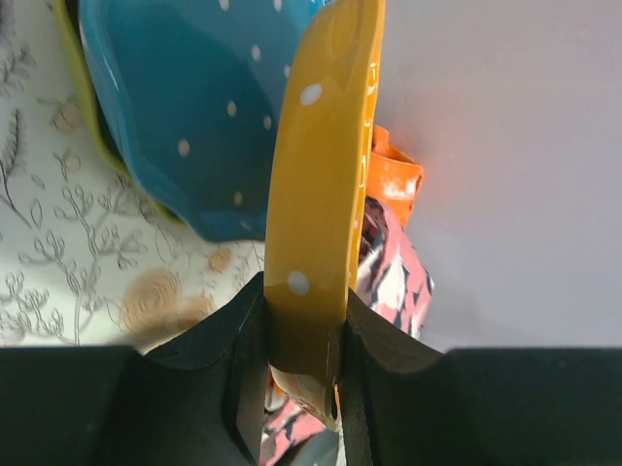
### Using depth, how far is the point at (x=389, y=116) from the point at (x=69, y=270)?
33.6 centimetres

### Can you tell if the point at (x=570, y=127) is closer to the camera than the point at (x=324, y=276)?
No

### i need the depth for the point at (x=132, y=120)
13.5 centimetres

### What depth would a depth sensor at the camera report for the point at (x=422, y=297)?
46.9 centimetres

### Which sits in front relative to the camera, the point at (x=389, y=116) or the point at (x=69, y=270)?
The point at (x=69, y=270)

